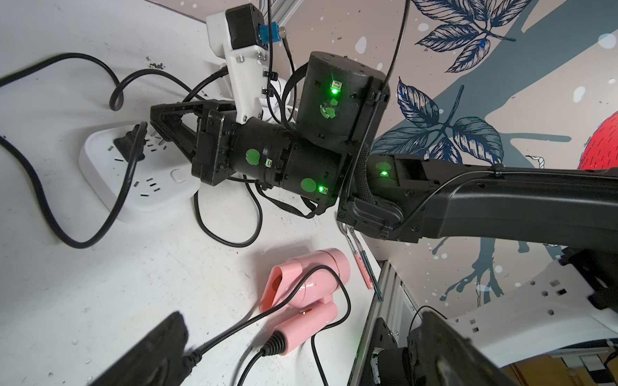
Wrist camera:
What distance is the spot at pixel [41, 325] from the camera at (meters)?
About 0.171 meters
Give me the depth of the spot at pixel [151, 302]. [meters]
About 0.228 meters
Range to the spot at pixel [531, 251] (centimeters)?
About 54.2 centimeters
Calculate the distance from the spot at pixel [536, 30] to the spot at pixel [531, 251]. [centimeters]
About 41.9 centimeters
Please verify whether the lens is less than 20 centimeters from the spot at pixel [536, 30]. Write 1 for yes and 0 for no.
0
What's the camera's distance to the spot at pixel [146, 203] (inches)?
About 9.3 inches
